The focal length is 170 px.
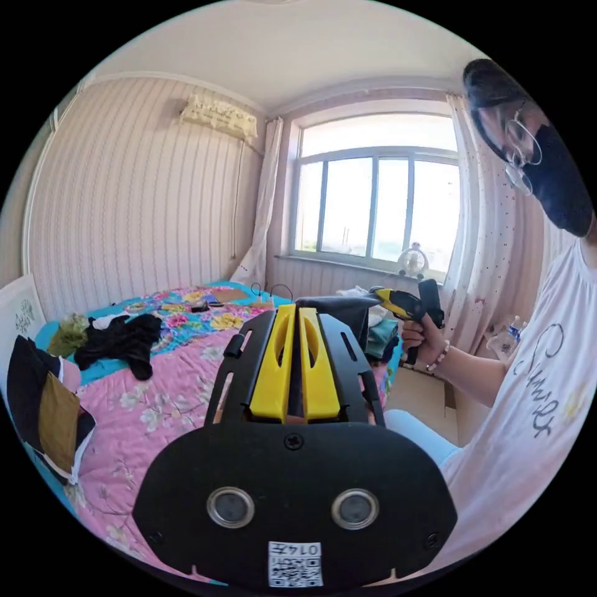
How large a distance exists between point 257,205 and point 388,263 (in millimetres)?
1984

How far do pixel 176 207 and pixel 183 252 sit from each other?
0.55 metres

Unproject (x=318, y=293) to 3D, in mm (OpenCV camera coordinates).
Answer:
(221, -143, 2219)

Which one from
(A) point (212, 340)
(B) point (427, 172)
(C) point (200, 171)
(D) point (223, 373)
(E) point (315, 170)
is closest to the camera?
(D) point (223, 373)

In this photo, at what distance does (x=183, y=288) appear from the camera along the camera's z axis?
5.962 feet

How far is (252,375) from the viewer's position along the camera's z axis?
0.07 metres

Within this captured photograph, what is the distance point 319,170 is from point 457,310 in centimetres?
242.8

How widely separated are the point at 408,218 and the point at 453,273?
2.550 feet

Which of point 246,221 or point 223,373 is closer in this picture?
point 223,373

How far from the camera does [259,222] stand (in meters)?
2.27

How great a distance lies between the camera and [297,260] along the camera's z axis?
2.33 metres

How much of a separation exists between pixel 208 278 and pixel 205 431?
2.47m

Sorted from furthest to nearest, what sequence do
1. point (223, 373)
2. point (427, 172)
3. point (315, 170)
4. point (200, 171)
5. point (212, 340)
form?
point (315, 170)
point (200, 171)
point (427, 172)
point (212, 340)
point (223, 373)

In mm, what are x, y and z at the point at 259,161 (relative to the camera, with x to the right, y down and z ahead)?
(-655, -2244, 2156)

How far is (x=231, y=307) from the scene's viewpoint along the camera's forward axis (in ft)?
4.80

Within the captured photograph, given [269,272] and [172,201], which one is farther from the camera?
[269,272]

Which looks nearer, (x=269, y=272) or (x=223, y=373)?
(x=223, y=373)

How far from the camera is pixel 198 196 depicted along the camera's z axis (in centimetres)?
169.5

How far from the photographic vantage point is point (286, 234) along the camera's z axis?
2.46 m

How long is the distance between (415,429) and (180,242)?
252.0cm

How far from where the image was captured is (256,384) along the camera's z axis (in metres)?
0.07

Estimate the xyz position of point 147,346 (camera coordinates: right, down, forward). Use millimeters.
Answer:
(-887, 240, 758)

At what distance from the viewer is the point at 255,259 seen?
239.0 cm
